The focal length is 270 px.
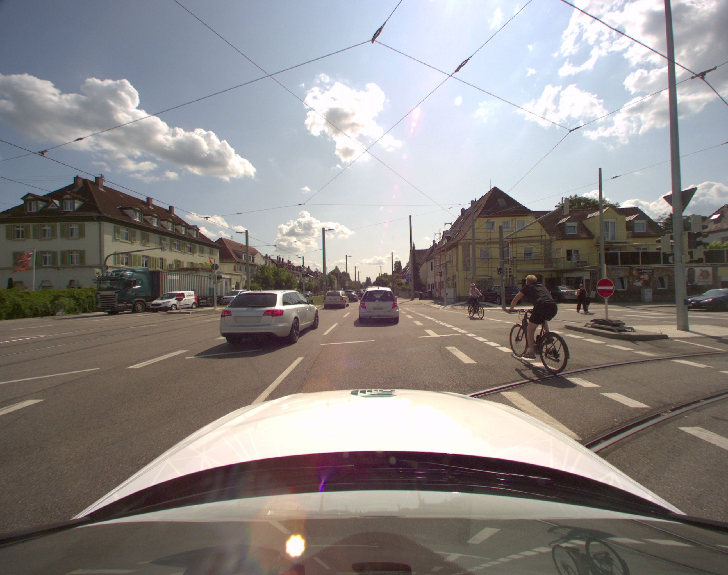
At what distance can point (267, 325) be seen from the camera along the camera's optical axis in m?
6.20

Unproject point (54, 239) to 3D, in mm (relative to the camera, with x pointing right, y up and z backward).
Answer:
(-34817, 5088, -30160)

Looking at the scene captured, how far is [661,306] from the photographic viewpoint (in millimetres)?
19269

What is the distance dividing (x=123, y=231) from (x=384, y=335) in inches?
1550

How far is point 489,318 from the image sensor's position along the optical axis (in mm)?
12973

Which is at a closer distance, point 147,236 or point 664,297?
point 664,297

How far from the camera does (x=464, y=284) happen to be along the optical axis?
28.9 m

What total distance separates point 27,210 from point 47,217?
11.7 ft

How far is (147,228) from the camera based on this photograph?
35.6m

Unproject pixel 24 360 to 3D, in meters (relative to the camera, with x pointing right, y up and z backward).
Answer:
(-7.85, -1.67, -6.19)

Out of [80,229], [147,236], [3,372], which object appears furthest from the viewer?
[147,236]

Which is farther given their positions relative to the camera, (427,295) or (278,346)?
(427,295)

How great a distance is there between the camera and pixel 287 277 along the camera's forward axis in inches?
2939

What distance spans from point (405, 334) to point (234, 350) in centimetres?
479

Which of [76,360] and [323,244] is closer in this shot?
[76,360]

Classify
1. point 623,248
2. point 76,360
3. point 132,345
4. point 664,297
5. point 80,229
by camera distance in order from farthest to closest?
point 80,229
point 623,248
point 664,297
point 132,345
point 76,360

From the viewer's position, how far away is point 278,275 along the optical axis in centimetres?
7021

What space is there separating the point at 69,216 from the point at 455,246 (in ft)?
139

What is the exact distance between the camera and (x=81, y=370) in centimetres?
503

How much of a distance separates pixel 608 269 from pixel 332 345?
2693cm

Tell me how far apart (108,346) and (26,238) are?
38651 mm

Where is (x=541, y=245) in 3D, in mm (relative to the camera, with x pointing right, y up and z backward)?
(18187, 4169, -28689)

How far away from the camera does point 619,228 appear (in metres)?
28.1
